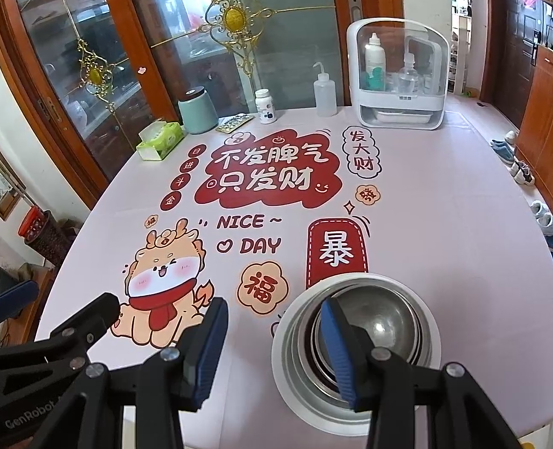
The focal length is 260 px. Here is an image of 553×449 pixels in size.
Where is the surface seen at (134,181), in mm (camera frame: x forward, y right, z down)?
(694, -425, -135)

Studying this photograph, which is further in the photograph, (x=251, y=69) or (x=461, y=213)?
(x=251, y=69)

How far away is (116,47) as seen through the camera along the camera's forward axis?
0.67 meters

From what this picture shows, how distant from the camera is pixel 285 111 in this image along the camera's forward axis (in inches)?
30.91

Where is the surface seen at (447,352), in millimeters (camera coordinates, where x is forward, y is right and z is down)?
(273, 239, 175)

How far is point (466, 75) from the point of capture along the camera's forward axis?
212.8cm

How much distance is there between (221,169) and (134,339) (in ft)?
1.43

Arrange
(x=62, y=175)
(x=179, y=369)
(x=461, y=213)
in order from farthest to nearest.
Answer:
1. (x=62, y=175)
2. (x=461, y=213)
3. (x=179, y=369)

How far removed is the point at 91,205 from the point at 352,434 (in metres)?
1.67

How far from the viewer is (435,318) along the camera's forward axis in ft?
1.02

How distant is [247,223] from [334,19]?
64.3 centimetres

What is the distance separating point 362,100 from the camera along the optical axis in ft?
1.89

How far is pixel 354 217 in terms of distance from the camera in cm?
45.9

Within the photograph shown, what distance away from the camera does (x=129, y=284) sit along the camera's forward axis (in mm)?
448

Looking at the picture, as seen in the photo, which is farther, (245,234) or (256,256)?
(245,234)

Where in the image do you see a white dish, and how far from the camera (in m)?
(303, 395), 0.276 m

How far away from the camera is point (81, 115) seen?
930 mm

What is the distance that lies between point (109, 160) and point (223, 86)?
2.597ft
